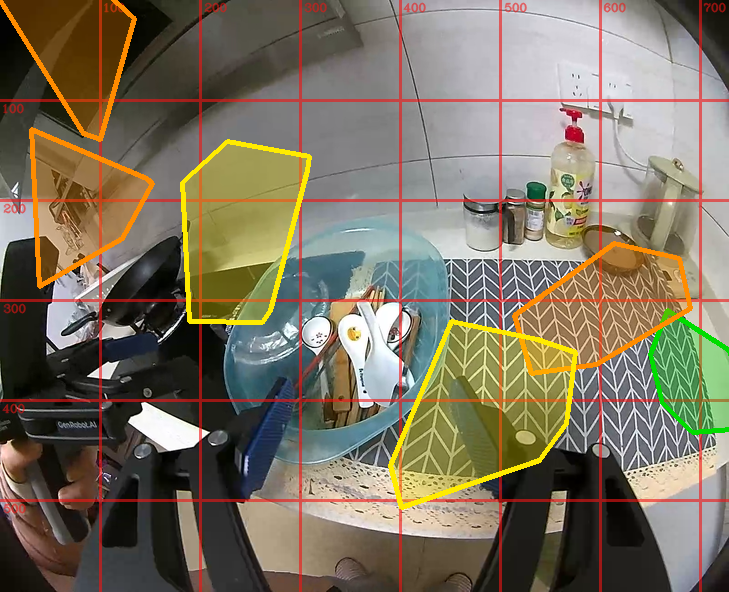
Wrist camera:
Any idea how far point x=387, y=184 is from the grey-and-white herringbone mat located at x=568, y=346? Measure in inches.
roughly 17.6 inches
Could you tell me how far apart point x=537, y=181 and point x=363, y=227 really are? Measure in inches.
Just about 14.5 inches.
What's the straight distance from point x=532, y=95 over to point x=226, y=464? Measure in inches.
roughly 23.5 inches
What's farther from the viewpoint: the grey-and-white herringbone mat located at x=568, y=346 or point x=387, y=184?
Point x=387, y=184 is the farther one.
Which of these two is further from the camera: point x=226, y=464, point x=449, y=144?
It's point x=449, y=144.
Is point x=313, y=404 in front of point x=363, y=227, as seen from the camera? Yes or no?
Yes.
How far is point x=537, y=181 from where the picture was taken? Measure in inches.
17.5 inches, roughly.
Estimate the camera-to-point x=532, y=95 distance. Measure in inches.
It's roughly 12.6 inches from the lens.
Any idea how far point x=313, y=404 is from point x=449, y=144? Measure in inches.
Roughly 19.5 inches.
